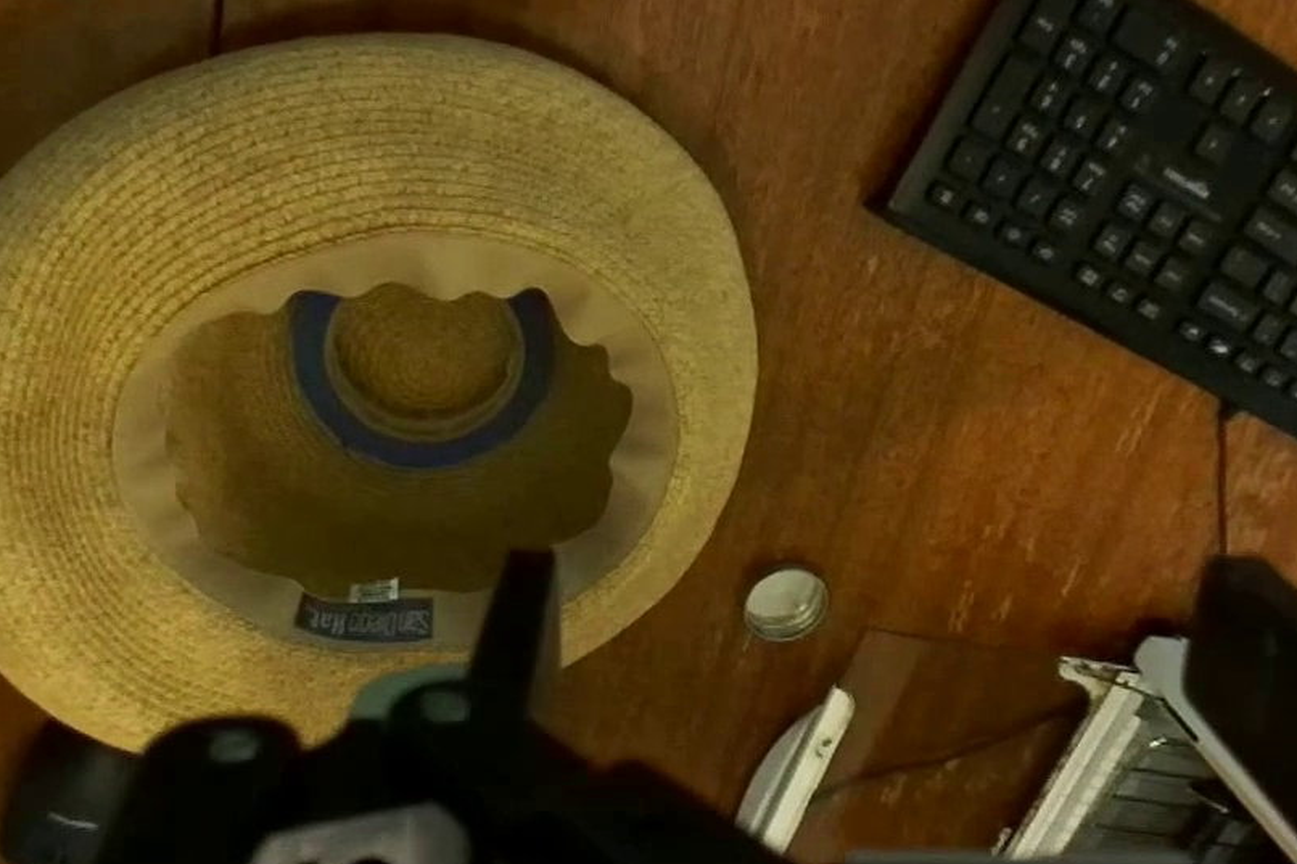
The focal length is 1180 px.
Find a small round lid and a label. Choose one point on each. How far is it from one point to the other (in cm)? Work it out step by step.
Small round lid: pixel (787, 604), depth ≈ 61.2 cm
Label: pixel (367, 620), depth ≈ 48.6 cm
Offset across the image ≈ 18.8 cm
Depth offset = 61.2 - 48.6 = 12.6 cm
Straight-line distance = √(offset across the image² + depth offset²) = √(18.8² + 12.6²) = 22.6 cm
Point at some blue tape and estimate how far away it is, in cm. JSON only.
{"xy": [419, 452], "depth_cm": 53.4}
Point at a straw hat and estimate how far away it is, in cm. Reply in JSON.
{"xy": [333, 158], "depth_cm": 39.1}
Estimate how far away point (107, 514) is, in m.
0.42
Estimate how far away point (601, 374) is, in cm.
52.5
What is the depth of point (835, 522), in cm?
59.7
